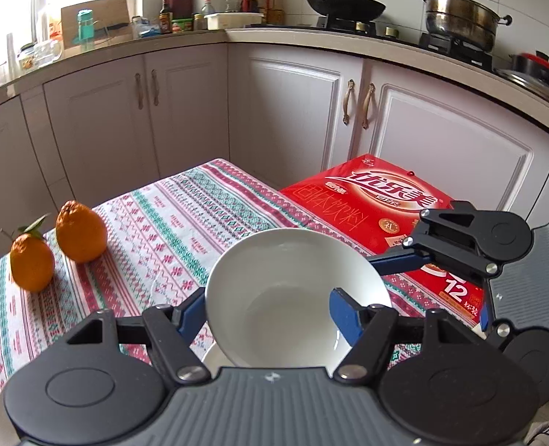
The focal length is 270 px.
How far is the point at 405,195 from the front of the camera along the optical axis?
0.539m

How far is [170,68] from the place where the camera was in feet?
2.816

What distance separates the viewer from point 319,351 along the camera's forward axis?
156 mm

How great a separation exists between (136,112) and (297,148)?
2.043 feet

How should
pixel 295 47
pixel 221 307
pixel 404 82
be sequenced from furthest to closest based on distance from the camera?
1. pixel 295 47
2. pixel 404 82
3. pixel 221 307

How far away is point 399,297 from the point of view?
0.322 meters

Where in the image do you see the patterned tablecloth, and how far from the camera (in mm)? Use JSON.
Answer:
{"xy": [173, 231], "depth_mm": 401}

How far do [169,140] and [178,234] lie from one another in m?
0.781

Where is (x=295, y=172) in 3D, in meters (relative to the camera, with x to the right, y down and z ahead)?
(0.084, -0.197, 1.052)

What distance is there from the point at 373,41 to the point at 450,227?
632mm

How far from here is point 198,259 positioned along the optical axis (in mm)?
360

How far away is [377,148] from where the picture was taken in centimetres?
76.5

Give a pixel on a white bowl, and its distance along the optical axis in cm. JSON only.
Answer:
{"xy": [290, 297], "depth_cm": 17.6}

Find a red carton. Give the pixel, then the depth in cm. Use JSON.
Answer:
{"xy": [367, 205], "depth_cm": 49.7}

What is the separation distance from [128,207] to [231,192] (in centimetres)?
19.1

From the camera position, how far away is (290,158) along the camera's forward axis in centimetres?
103.5

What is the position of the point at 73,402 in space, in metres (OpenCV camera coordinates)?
(-0.044, 0.039, 0.037)

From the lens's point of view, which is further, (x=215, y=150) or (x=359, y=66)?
(x=215, y=150)

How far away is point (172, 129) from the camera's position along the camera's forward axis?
1.014 m

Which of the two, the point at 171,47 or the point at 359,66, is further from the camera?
the point at 171,47
